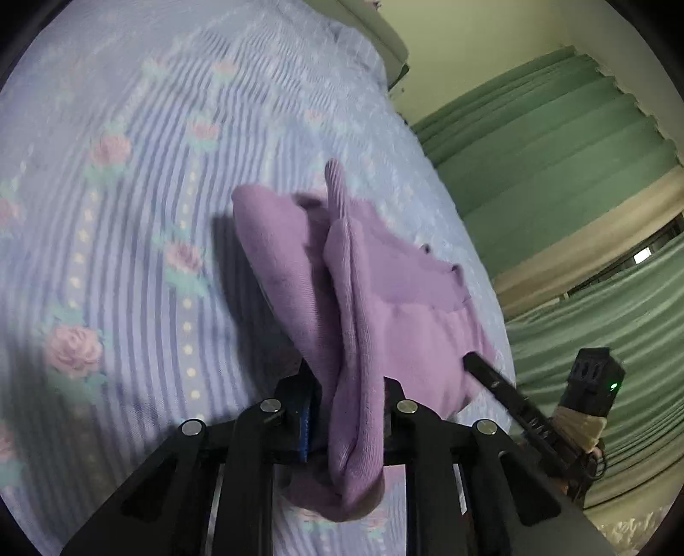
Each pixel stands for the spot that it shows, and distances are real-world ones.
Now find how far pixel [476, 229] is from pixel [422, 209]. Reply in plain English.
~1.370 meters
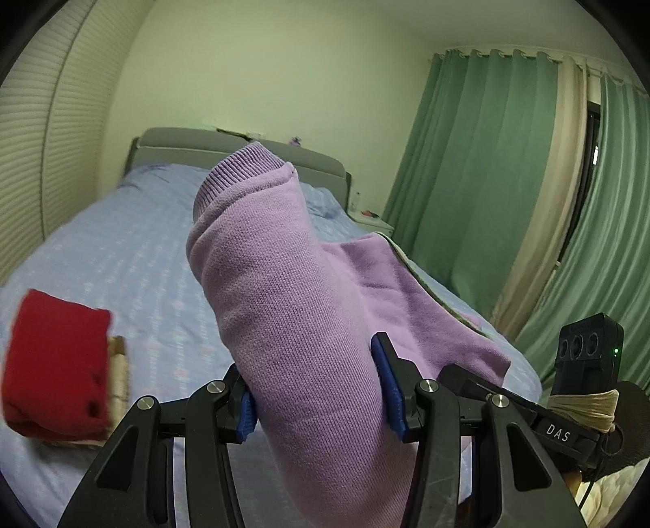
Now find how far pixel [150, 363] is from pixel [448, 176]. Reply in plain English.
~2.223 meters
